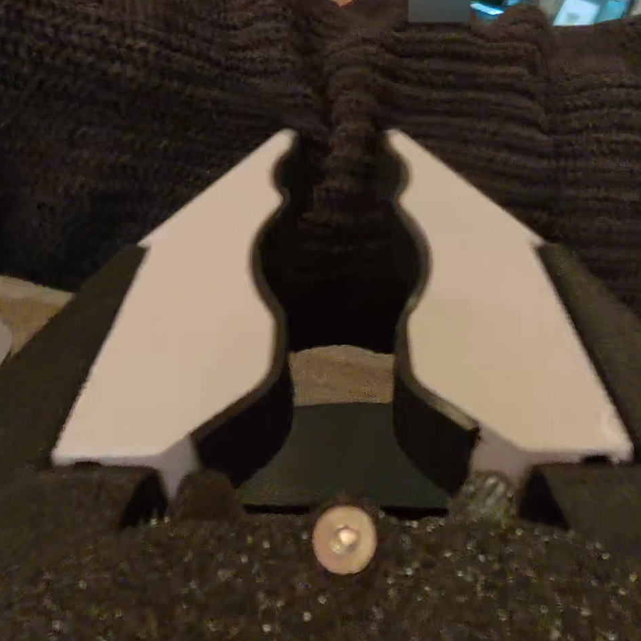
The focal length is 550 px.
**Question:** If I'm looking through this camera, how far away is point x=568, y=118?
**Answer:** ~15.7 cm

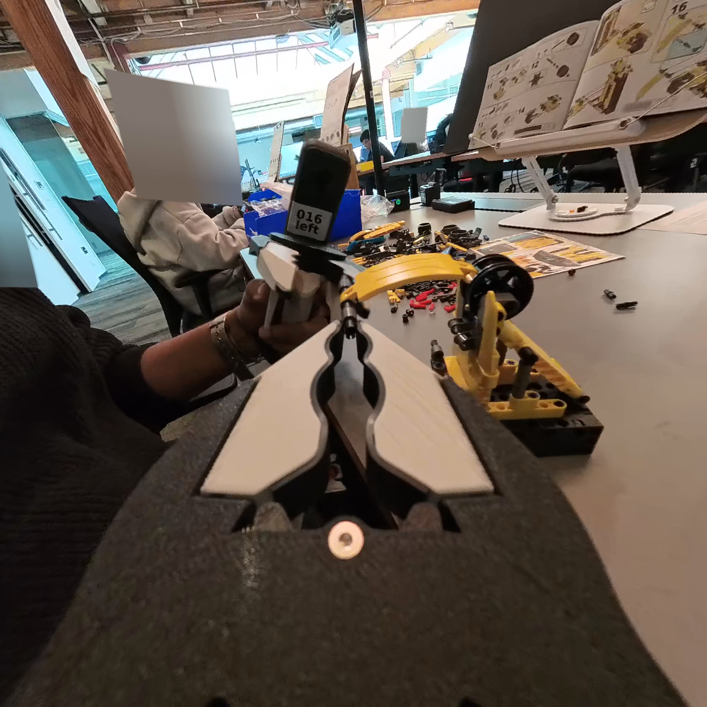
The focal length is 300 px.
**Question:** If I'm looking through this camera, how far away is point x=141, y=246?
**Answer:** ~116.5 cm

